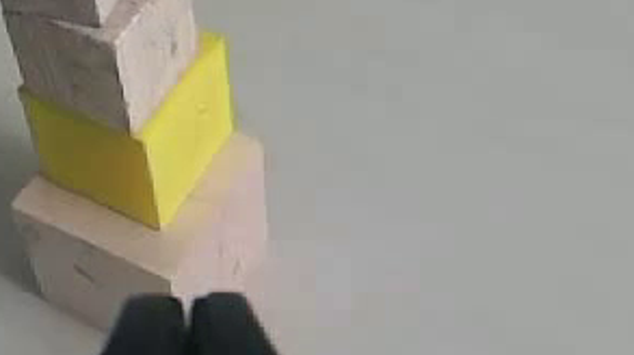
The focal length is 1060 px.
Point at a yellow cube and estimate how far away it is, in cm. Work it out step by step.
Pixel: (141, 174)
Edge pixels: (45, 172), (233, 114)
Size in pixels = √((233 - 45)² + (172 - 114)²) = 197 px
Actual size ≈ 8.3 cm
Distance = focal length × actual size / size in pixels = 1060 × 8.3 / 197 = 44.7 cm
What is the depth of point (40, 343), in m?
0.504
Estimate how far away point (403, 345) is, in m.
0.479
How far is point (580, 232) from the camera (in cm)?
50.9
